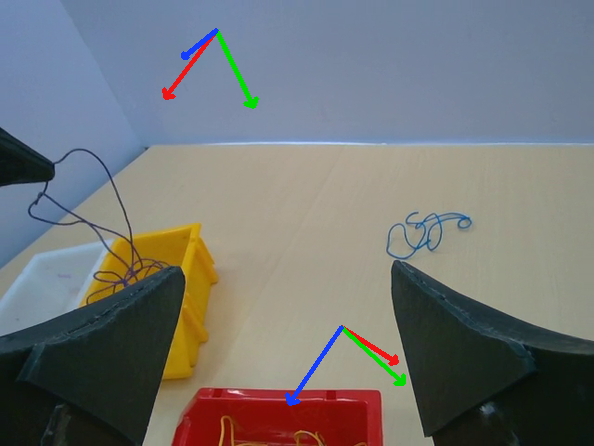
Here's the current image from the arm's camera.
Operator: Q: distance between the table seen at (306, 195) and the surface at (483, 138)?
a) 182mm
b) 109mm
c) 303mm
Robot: c
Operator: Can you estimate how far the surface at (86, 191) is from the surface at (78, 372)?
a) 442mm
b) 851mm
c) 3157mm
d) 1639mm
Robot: b
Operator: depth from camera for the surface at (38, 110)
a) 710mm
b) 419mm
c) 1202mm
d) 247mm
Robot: a
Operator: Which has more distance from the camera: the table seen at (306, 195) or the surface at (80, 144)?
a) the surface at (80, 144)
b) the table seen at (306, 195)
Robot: a
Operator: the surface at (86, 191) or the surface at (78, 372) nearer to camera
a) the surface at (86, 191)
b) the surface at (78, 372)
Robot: b
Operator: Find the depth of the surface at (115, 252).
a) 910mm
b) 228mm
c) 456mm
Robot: c
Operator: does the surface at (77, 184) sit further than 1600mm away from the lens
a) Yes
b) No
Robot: b
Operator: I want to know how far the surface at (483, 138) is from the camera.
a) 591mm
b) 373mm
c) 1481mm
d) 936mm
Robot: a
